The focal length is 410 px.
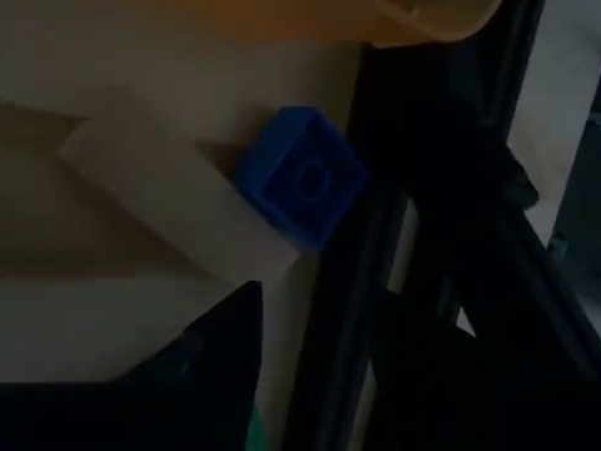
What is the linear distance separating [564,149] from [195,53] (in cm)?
23.0

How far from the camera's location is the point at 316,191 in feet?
0.425

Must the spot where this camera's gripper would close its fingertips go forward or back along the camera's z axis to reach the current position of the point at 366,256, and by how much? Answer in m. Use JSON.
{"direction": "forward", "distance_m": 0.045}

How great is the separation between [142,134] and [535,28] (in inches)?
6.15

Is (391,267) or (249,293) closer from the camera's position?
(249,293)

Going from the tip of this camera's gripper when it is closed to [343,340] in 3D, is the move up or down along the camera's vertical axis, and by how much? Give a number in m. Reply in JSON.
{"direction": "down", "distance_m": 0.027}

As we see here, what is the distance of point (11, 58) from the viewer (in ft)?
0.304

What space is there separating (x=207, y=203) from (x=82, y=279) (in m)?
0.044

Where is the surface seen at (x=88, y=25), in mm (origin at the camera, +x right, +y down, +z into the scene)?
(-54, -51, 100)

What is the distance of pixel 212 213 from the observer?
13.2cm

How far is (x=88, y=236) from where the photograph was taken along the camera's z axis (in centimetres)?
11.3

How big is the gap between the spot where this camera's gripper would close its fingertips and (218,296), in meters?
0.047

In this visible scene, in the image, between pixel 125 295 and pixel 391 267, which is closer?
pixel 125 295

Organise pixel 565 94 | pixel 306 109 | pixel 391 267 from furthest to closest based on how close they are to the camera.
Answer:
pixel 565 94 → pixel 391 267 → pixel 306 109

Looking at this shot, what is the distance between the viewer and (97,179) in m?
0.110

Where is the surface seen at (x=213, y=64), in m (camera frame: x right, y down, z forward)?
(-0.026, -0.048, 0.120)

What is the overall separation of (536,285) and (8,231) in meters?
0.135

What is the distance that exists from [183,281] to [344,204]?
59 millimetres

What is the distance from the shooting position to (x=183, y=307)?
0.136 metres

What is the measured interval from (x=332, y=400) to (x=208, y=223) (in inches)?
3.56

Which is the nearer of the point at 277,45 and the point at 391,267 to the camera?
the point at 277,45

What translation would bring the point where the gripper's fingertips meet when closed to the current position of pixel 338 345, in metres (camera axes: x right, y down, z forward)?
(0.010, 0.029, 0.053)

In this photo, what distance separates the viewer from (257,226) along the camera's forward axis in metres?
0.142

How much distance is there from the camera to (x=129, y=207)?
117 millimetres

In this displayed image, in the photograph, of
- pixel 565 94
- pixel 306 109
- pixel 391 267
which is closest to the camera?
pixel 306 109

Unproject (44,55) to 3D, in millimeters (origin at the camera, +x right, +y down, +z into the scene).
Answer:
(-63, -42, 96)

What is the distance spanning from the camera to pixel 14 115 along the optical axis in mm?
96
